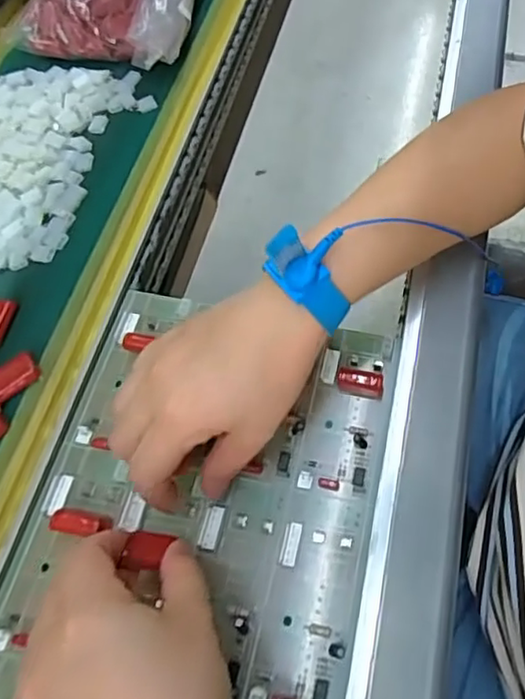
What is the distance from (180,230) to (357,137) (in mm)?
201

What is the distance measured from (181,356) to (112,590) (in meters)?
0.097

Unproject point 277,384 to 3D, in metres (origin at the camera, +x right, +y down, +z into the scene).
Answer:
(0.010, 0.013, 0.325)

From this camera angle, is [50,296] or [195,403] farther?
[50,296]

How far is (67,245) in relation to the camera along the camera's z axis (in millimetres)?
431

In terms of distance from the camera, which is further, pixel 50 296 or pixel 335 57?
pixel 335 57

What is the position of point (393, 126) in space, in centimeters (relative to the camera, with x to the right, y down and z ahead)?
(12.6, -21.9, 53.6)

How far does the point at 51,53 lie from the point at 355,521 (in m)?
0.417

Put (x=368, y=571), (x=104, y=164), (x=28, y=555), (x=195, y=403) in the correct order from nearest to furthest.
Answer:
(x=195, y=403)
(x=368, y=571)
(x=28, y=555)
(x=104, y=164)

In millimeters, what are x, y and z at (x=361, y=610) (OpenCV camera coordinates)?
(56, 126, 352)

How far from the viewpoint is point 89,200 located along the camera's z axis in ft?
1.446

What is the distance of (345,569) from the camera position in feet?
1.185

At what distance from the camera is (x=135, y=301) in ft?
1.384

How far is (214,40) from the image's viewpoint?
470 millimetres

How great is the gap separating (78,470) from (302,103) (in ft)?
1.197

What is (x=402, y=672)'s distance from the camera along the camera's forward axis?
0.334m

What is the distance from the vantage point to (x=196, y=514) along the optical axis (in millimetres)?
383

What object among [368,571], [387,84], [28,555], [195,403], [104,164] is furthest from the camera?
[387,84]

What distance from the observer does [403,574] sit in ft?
1.143

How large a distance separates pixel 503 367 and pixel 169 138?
1.124 feet

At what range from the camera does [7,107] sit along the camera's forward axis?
18.14 inches

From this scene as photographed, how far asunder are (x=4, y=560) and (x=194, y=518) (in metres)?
0.100
